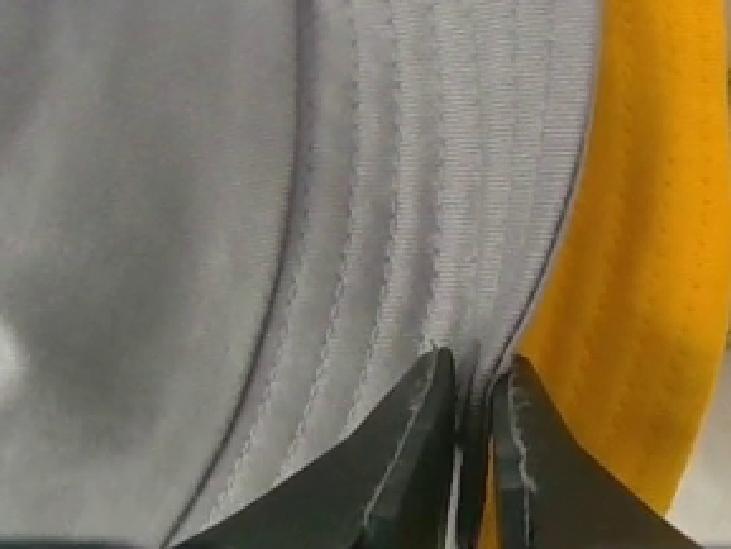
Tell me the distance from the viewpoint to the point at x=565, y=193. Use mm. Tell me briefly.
The range from the camera to the point at x=565, y=193 is 149 millimeters.
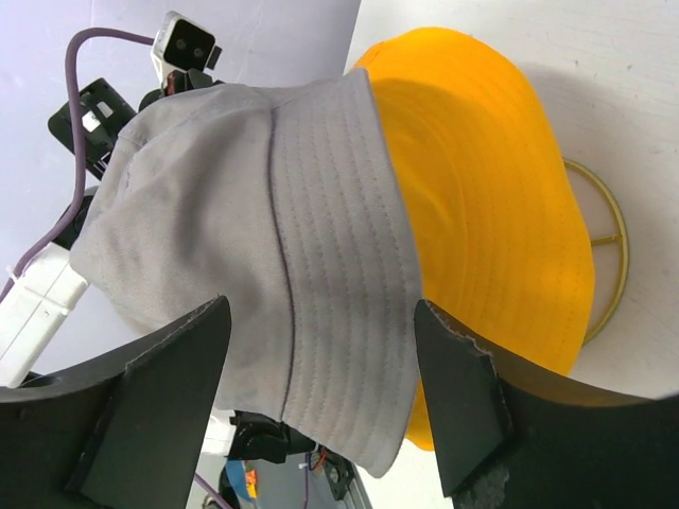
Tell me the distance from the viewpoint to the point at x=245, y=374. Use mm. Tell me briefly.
The range from the camera to the point at x=245, y=374 is 172 millimeters.
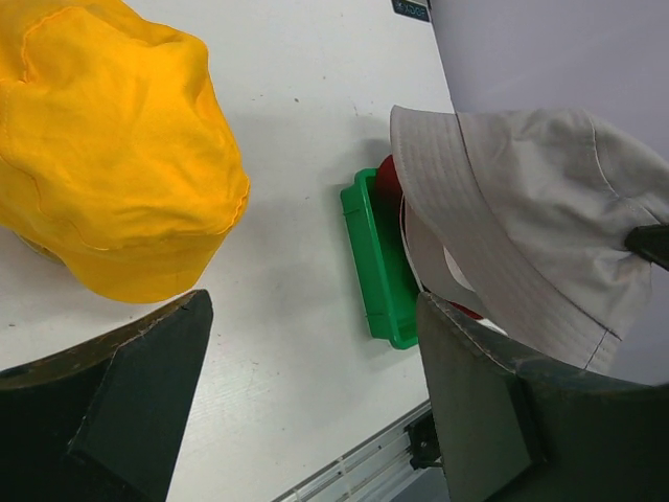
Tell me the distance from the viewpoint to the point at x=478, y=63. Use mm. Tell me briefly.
The range from the camera to the point at x=478, y=63 is 822 millimeters.
